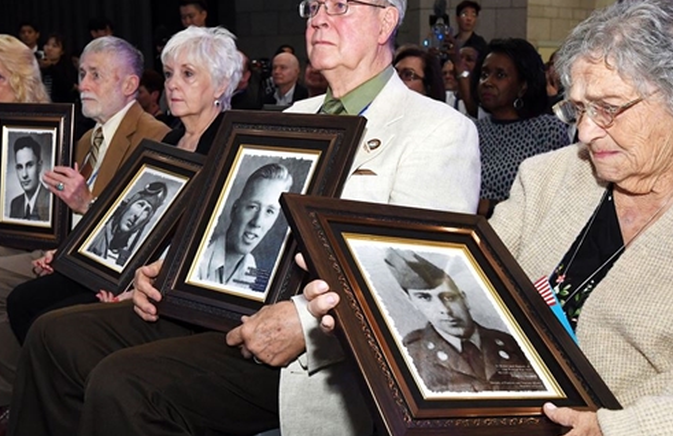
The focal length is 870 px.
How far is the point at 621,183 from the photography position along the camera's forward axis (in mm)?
1774

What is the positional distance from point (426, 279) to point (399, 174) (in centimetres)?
62

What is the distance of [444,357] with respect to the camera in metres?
1.41

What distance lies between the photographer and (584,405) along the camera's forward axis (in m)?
1.43

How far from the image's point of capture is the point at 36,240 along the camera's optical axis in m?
3.12

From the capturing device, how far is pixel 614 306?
5.42ft

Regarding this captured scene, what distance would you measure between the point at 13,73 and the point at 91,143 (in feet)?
1.87

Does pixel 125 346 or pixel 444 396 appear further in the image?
pixel 125 346

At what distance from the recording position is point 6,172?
3.24 meters

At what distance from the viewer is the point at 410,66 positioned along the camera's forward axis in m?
4.38

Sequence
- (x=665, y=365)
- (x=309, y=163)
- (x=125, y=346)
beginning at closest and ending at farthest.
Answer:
(x=665, y=365) → (x=309, y=163) → (x=125, y=346)

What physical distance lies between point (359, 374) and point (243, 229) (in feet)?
2.58

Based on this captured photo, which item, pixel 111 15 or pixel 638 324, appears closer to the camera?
pixel 638 324

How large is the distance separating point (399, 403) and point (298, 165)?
32.8 inches

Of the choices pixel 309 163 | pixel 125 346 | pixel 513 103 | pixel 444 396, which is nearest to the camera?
pixel 444 396

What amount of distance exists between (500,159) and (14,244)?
82.9 inches

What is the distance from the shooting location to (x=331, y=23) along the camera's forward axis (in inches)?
90.4

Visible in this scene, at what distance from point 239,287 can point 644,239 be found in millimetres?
882

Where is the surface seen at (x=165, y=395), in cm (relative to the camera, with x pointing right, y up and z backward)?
(-39, -40, -198)

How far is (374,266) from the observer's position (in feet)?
4.95

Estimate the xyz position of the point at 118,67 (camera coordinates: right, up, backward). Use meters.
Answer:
(-0.88, 0.61, -3.50)

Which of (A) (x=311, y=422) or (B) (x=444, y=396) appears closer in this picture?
(B) (x=444, y=396)

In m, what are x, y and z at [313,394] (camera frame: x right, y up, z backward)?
(-0.05, -0.41, -2.01)
